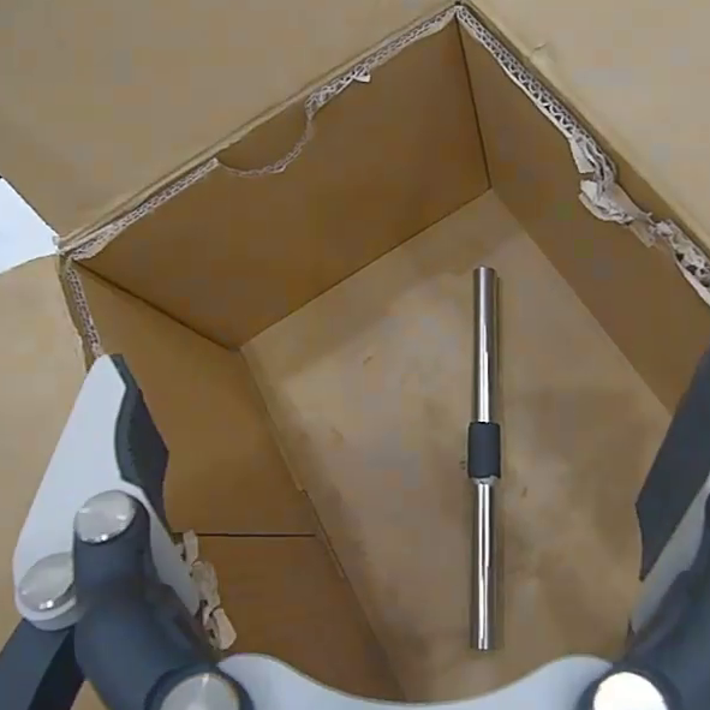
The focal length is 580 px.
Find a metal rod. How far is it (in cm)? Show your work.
Pixel: (483, 430)
Edge pixels: (480, 267), (487, 650)
Size in the image = √((487 - 480)² + (650 - 267)²) = 383 px
Real size ≈ 21.7 cm
Depth = focal length · real size / size in the image = 580 · 21.7 / 383 = 32.9 cm
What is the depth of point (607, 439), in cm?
34.2
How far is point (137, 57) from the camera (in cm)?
25.0
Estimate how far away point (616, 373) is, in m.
0.354
